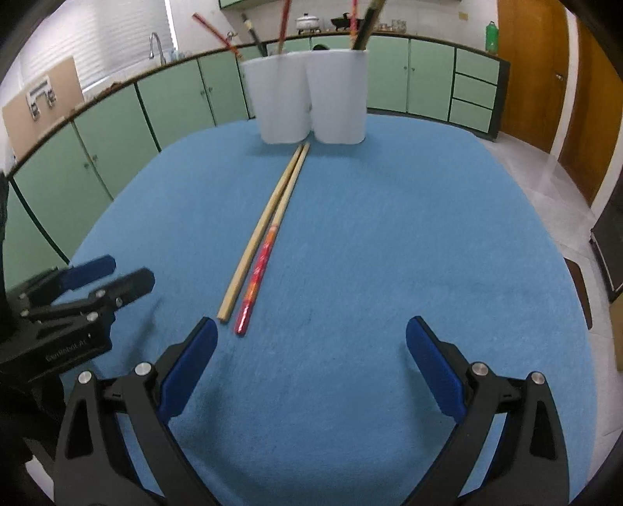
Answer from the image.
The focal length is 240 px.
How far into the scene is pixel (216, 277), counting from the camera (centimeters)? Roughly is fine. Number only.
16
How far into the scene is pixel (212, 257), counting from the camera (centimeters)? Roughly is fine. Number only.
17
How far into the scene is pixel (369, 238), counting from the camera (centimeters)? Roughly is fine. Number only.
17
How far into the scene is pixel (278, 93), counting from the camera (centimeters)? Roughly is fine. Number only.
23
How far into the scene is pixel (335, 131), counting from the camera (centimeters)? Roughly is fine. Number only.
26
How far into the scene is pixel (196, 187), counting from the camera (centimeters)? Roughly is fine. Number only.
25
